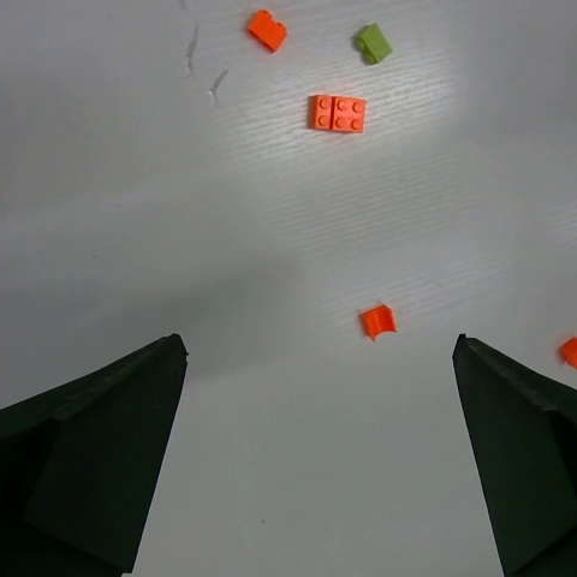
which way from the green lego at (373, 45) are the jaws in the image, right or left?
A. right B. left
B

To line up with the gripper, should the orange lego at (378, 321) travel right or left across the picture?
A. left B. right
A

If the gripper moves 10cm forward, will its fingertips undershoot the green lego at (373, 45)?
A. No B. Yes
B

